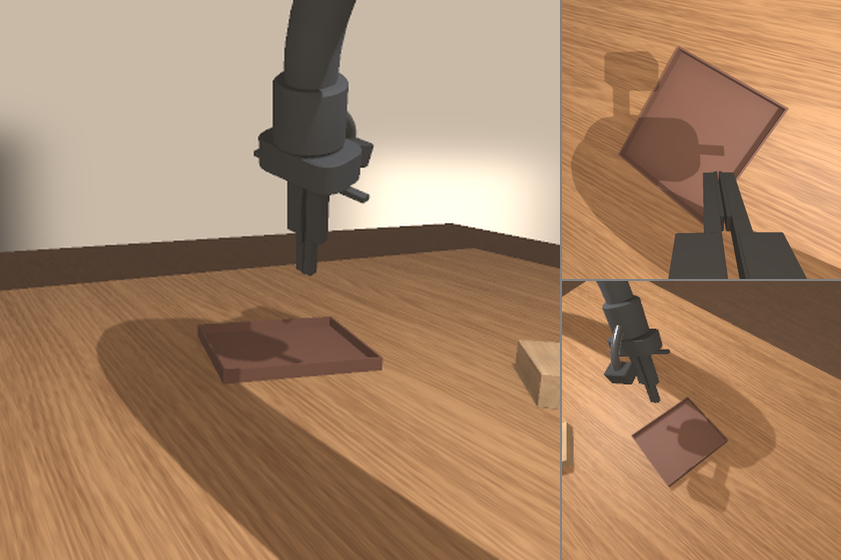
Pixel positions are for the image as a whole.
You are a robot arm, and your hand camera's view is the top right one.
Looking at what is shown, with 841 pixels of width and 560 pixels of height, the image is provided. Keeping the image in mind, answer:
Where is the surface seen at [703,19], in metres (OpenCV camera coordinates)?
(0.002, -0.153, 0.215)

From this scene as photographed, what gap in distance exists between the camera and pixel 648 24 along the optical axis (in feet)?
0.772

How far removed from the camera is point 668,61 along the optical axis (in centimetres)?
22.8

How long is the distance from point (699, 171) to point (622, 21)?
244mm

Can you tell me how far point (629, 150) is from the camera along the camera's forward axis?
0.801 feet

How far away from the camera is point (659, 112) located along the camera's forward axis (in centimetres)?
23.0

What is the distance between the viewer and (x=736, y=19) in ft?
0.668

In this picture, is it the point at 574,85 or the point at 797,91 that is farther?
the point at 574,85

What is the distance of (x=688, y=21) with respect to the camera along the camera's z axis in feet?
0.721

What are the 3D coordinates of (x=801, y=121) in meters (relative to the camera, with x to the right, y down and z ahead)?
(0.112, -0.019, 0.187)

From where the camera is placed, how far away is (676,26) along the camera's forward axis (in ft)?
0.736

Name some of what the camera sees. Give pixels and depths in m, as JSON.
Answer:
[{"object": "tray", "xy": [698, 129], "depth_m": 0.216}]

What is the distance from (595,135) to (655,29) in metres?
0.183

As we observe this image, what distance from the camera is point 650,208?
24.0 centimetres

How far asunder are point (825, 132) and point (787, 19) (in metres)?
0.133

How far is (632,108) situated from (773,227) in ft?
0.795

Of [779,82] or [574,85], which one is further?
[574,85]
